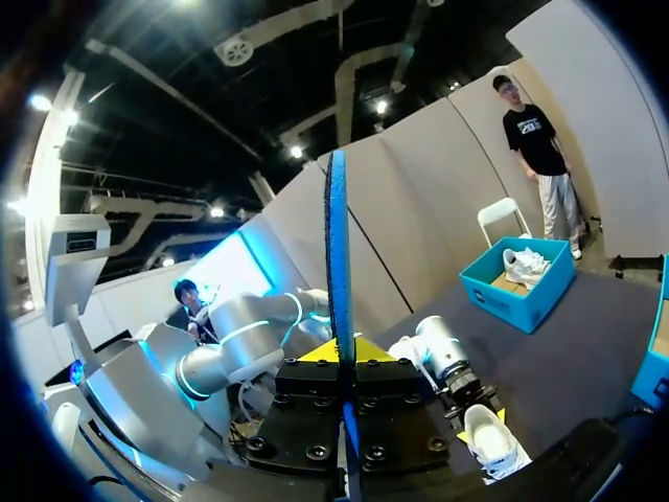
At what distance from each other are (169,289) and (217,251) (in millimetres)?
1999

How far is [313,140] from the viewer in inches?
194.91

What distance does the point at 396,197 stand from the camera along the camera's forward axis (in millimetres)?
1842

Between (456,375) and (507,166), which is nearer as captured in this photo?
(456,375)

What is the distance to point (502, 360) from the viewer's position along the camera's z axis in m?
0.46

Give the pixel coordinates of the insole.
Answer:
[336, 251]

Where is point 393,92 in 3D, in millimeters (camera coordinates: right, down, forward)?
(1103, -4077, 4253)

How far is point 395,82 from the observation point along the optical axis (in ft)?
12.92

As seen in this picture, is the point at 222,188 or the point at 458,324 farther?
the point at 222,188

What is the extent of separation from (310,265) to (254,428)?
6.811 ft

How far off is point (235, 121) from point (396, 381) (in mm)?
4876

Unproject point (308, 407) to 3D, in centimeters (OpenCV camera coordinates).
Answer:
(-1.5, 5.7, 6.8)

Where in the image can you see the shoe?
(490, 440)

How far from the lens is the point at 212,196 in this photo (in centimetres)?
487.2

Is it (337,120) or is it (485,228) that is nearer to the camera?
(485,228)

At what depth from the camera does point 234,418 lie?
82.36 inches

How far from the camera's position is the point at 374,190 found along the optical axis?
5.842ft

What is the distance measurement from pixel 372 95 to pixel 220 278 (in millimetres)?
5068

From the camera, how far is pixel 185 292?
1.31m
